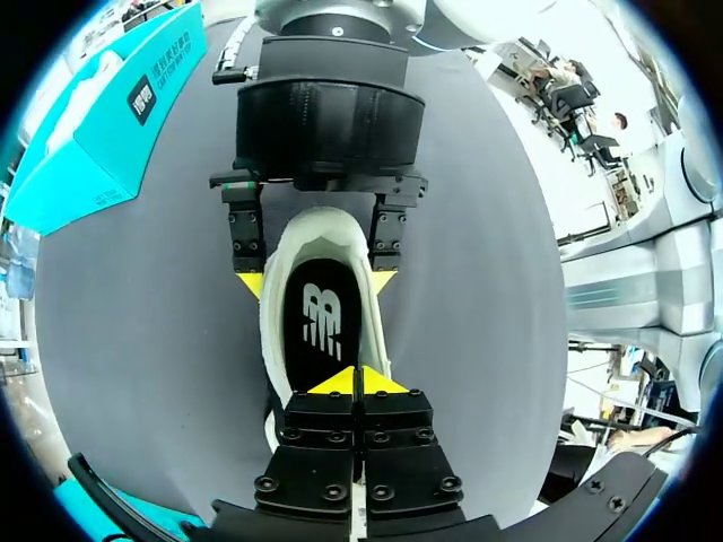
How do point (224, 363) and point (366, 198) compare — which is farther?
point (366, 198)

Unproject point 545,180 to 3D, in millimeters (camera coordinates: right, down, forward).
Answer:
(1784, -932, 1642)

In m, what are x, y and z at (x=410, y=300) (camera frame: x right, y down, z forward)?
(0.053, 0.025, 0.242)

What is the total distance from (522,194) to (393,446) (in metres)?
0.430

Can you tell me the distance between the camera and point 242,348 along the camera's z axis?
7.65 inches

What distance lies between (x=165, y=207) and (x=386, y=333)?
0.278 m

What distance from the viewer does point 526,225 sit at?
1.040 feet

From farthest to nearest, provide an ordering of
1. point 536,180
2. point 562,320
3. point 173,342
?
point 536,180 > point 562,320 > point 173,342

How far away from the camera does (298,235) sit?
117 millimetres

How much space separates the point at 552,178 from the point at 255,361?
280.8 cm

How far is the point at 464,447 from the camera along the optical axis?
23.4 cm

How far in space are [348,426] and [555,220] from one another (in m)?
2.398

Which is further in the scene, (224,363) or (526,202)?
(526,202)

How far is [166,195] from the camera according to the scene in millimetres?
191

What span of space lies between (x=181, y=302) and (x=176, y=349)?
48 millimetres

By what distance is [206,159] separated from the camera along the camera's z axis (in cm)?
20.8

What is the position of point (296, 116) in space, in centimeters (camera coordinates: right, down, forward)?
(-2.1, -5.4, 6.6)

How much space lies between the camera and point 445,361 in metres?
0.243

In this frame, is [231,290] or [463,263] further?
[463,263]

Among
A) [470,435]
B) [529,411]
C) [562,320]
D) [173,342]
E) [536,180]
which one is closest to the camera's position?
[173,342]

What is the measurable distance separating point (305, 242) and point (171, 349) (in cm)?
18.8

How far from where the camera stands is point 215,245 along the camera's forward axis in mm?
201

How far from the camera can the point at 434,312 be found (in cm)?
24.7
